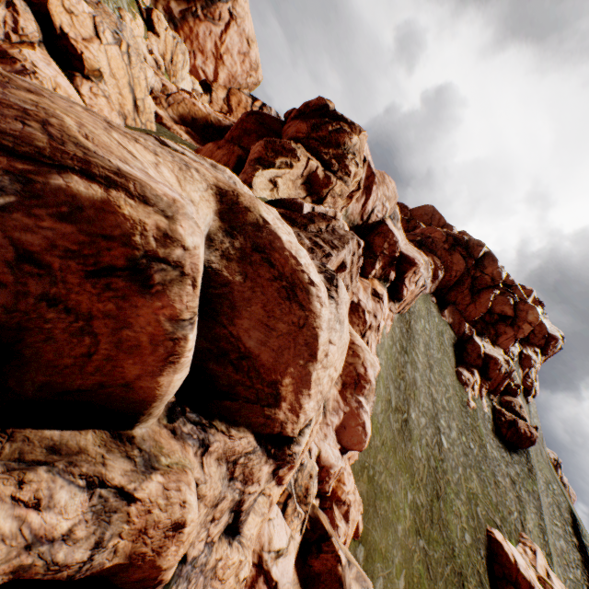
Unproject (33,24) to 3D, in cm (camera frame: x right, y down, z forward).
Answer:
(-1635, -1692, 1845)

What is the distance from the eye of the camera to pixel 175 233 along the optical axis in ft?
9.55

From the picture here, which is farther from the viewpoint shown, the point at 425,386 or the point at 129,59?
the point at 425,386

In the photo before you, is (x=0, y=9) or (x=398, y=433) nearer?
(x=0, y=9)

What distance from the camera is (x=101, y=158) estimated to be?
118 inches

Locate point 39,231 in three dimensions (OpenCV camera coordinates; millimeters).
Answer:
(-2285, -564, 2635)

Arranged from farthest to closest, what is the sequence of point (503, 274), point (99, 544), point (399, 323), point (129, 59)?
1. point (503, 274)
2. point (399, 323)
3. point (129, 59)
4. point (99, 544)

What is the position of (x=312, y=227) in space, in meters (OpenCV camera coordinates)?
(0.70, -2.59, 11.45)

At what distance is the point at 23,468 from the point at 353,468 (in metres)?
21.4

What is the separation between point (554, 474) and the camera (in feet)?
208

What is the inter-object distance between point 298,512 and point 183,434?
1054 centimetres

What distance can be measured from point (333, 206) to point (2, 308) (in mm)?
16954

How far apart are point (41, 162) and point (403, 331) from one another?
33969 millimetres

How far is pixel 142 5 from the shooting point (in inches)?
1693

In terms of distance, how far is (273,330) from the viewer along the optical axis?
5.02 m

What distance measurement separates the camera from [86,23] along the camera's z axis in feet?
68.7

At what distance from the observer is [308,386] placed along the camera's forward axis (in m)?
5.24

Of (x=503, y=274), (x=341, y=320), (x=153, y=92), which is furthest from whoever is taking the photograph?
(x=503, y=274)

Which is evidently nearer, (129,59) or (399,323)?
(129,59)

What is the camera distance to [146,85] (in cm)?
2755

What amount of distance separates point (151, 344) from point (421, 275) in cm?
3007

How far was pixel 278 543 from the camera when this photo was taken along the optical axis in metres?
10.1

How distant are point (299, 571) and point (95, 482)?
1264 cm
